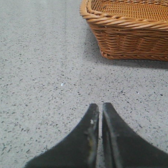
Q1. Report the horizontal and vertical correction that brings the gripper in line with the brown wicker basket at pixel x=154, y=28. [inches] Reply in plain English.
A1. Getting the TCP in line with the brown wicker basket at pixel x=154, y=28 takes 2.4 inches right and 1.9 inches up.

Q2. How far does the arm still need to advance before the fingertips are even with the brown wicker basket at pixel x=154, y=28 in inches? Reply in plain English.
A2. Only counting the approach direction, the brown wicker basket at pixel x=154, y=28 is forward of the fingertip plane by 4.2 inches.

